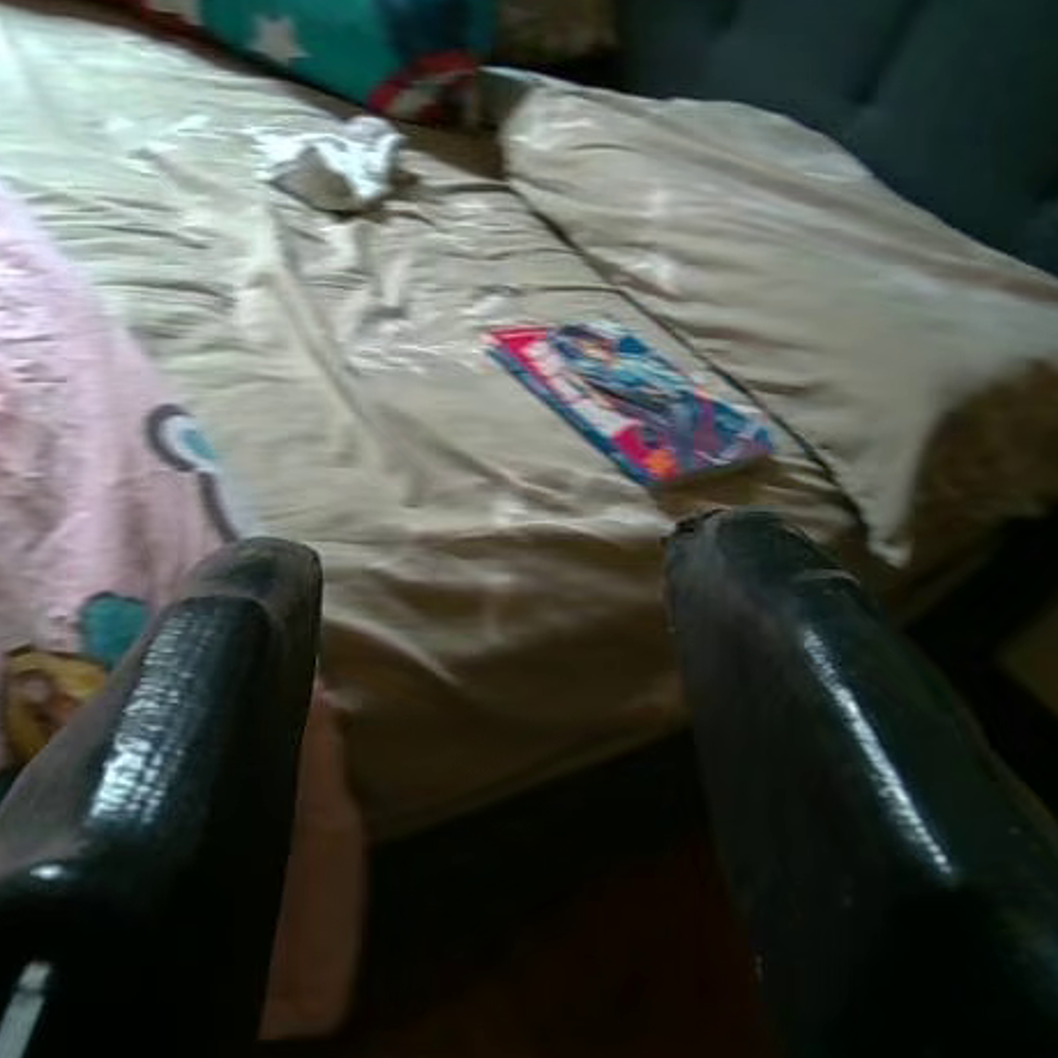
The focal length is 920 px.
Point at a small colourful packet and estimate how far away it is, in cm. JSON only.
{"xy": [635, 404], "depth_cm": 76.7}
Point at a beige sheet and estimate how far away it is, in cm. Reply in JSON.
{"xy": [393, 386], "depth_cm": 70.6}
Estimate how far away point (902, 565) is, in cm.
72.1
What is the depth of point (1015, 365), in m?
0.78
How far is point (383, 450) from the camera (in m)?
0.64
